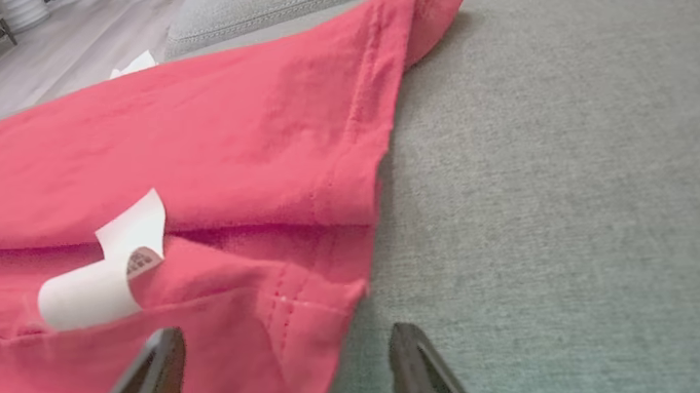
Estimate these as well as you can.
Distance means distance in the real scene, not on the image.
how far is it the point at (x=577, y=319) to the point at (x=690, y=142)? 2.9 inches
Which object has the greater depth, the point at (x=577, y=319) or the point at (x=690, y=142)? The point at (x=690, y=142)
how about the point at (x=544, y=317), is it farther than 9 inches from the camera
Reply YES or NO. NO
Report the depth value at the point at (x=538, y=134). 7.1 inches
